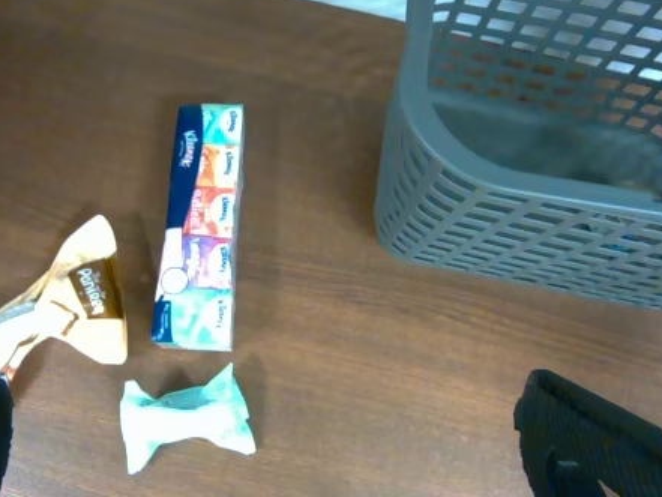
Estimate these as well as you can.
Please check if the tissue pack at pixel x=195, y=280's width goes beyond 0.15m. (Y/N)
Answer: N
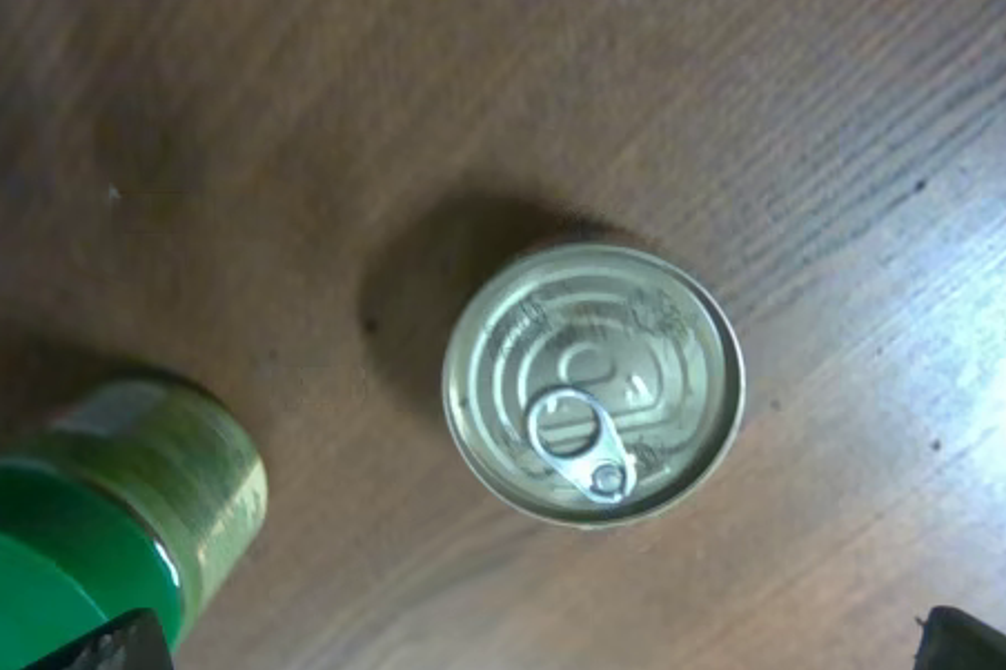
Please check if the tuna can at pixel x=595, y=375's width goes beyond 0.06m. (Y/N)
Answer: Y
